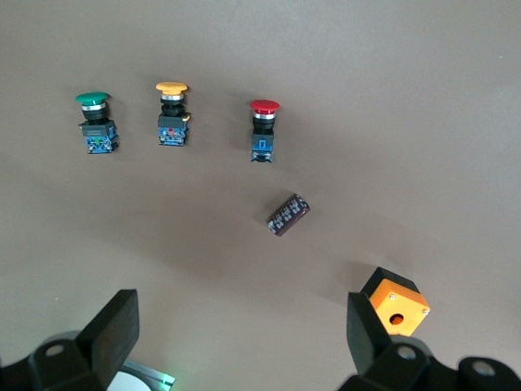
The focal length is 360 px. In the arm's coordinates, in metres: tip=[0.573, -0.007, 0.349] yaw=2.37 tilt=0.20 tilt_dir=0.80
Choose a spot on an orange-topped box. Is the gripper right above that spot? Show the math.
Orange-topped box: at (396, 308)
Spot straight below the gripper: (258, 141)
Error right in the image ≈ 0.196 m
Error up in the image ≈ -0.247 m
Image right, in the arm's axes = (cos(yaw), sin(yaw)) = (cos(2.37), sin(2.37)) = (-0.717, 0.697)
Image up, in the arm's axes = (-sin(yaw), cos(yaw)) = (-0.697, -0.717)
Move = error right · image right + error up · image up = 0.196 · (-0.717, 0.697) + (-0.247) · (-0.697, -0.717) = (0.032, 0.314) m
Goal = tip + move = (0.573, -0.007) + (0.032, 0.314) = (0.605, 0.307) m
Distance to move = √(0.032² + 0.314²) = 0.316 m
Lined up (within 0.02 m)? 0.316 ≥ 0.02, so no
